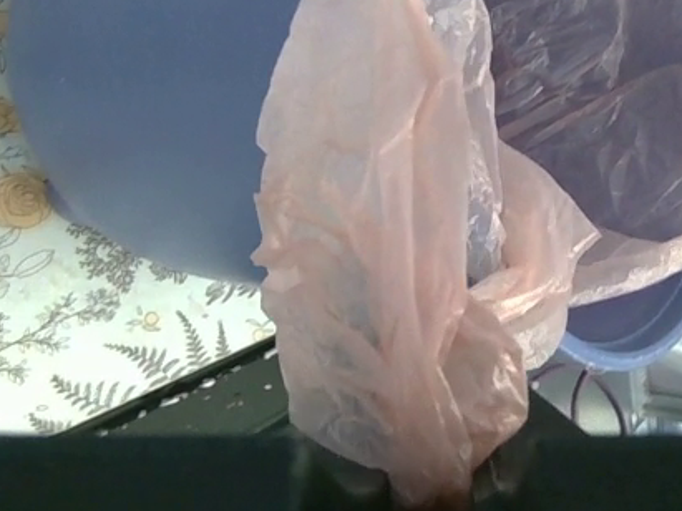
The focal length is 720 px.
[request] Tell me the distance between the point at 191,155 and the point at 339,334. In inches, please. Return JSON.
[reply] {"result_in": 6.7}
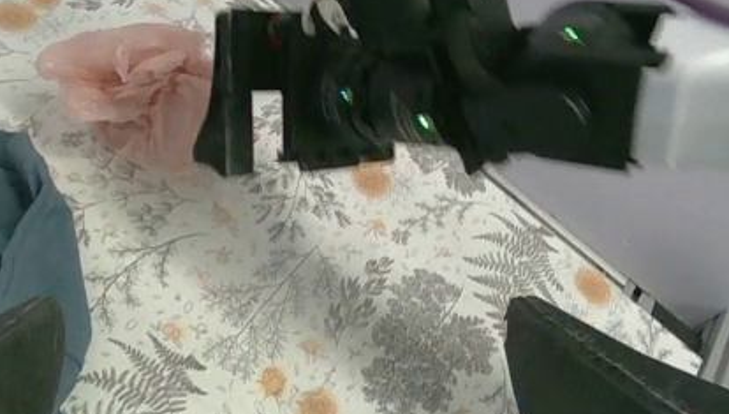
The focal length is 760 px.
[request] Tell me the distance between the point at 684,349 and the point at 333,277. In inches, please. Return JSON.
[reply] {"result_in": 14.2}
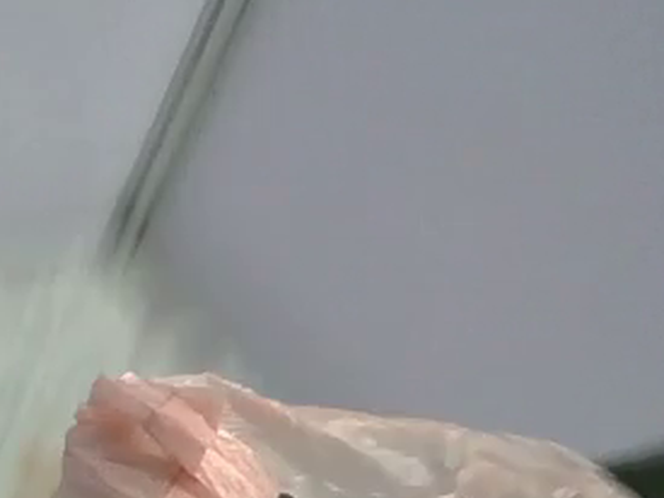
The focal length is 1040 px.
[request] Tell me the distance between the point at 240,235 and the point at 223,182. In inches, please. Return JSON.
[reply] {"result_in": 2.1}
